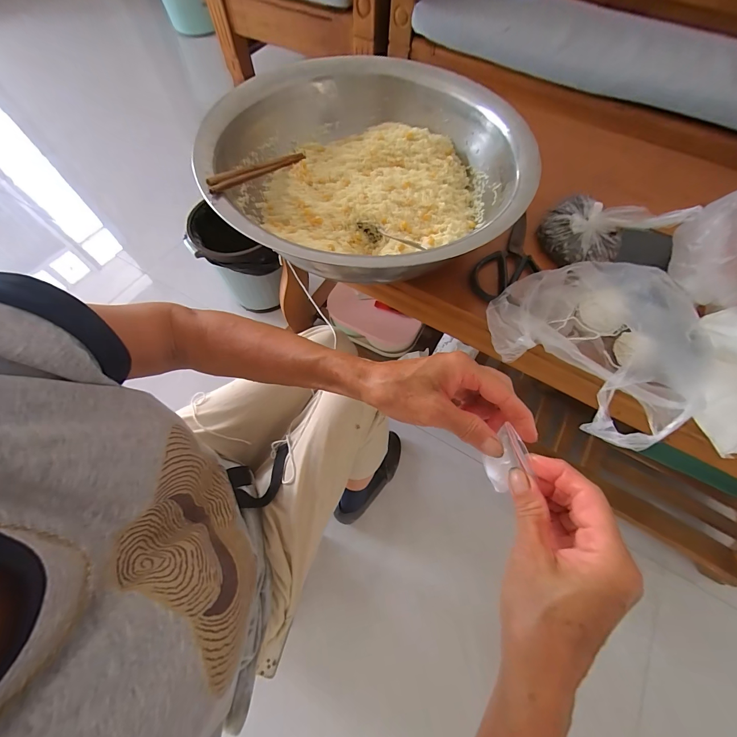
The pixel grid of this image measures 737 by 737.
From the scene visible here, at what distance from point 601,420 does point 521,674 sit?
0.28 meters

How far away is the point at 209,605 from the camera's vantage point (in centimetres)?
21.2

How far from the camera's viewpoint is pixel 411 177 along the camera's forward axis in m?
0.46

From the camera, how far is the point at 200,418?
0.43 meters

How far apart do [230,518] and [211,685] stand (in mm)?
120

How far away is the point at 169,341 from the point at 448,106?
20.02 inches

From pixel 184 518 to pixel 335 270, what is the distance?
28.2 cm

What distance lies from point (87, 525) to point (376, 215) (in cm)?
43.5

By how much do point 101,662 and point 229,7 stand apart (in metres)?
1.96

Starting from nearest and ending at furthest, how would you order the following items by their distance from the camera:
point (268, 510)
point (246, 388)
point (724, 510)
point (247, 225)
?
point (247, 225) < point (268, 510) < point (246, 388) < point (724, 510)

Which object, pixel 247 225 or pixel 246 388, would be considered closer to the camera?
pixel 247 225

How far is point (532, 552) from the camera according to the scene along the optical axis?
0.18 metres

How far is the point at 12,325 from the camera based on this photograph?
0.585 ft

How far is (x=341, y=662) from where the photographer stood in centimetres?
63.9

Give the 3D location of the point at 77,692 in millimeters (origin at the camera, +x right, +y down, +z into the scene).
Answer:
(-131, 145, 142)

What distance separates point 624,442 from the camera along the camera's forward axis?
329 mm

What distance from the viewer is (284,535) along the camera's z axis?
38.1 cm

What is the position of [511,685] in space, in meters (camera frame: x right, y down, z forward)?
(0.073, 0.161, 0.162)

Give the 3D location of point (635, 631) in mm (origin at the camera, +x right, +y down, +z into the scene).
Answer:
(479, 472, 572)

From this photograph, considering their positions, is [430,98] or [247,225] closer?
[247,225]

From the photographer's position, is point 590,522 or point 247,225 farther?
point 247,225

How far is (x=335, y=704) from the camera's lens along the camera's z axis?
599 millimetres

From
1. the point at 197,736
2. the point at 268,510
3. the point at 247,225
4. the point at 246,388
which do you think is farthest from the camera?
the point at 246,388
